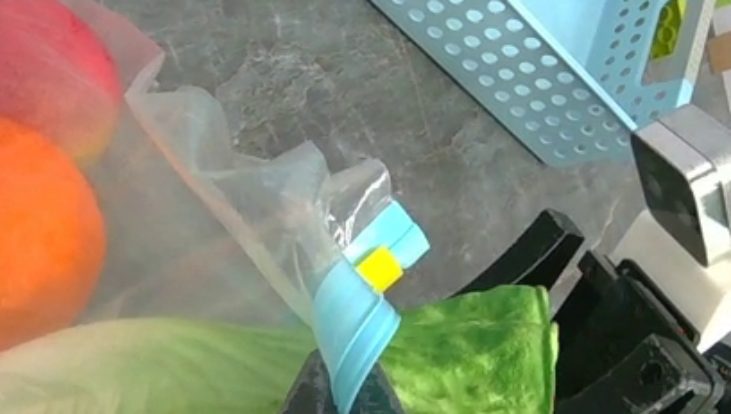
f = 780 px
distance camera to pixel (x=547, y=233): 0.297 m
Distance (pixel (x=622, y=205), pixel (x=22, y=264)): 0.444 m
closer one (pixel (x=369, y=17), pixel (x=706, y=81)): pixel (x=369, y=17)
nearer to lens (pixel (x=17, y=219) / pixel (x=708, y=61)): pixel (x=17, y=219)
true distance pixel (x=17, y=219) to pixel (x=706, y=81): 0.596 m
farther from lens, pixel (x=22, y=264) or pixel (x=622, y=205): pixel (x=622, y=205)
